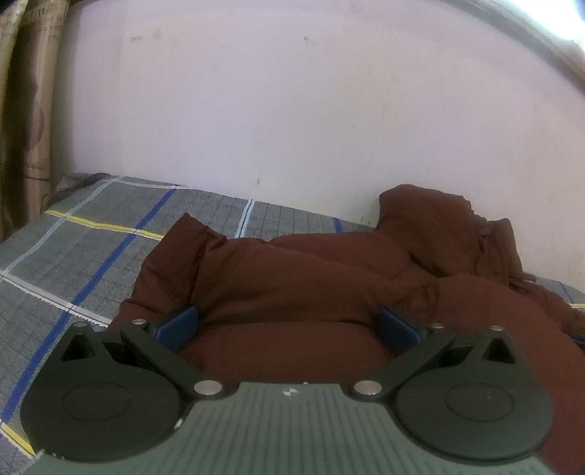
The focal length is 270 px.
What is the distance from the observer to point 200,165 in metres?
0.34

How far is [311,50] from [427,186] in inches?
8.52

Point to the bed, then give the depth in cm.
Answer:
(73, 249), 19.4 cm

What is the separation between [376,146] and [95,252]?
0.32m

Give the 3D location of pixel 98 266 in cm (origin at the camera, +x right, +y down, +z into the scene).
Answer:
(-16.1, 2.4, 18.5)

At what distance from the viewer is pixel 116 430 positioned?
0.04 m

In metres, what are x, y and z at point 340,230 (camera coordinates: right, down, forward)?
(0.059, -0.008, 0.314)

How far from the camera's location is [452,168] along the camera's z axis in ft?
0.95

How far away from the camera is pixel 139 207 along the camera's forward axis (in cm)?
27.7

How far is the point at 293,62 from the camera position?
263 millimetres

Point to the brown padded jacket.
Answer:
[292, 277]

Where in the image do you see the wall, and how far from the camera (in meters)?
(292, 91), 0.280 meters

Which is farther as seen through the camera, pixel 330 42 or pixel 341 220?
pixel 341 220

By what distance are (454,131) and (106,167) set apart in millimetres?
504

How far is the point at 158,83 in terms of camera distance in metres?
0.29

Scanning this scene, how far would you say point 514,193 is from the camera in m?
0.28

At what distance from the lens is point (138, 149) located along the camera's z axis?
1.097 feet

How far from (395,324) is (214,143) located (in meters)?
0.30
